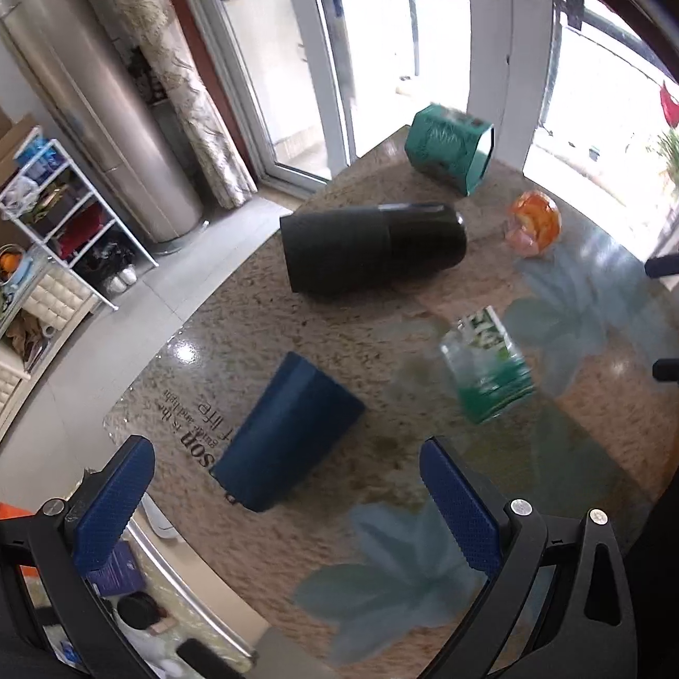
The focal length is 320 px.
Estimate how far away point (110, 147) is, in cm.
95.9
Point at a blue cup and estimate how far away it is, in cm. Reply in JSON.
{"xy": [303, 411], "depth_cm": 21.8}
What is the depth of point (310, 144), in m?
1.560
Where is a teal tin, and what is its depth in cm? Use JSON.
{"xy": [448, 142], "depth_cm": 29.2}
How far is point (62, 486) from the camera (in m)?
1.127
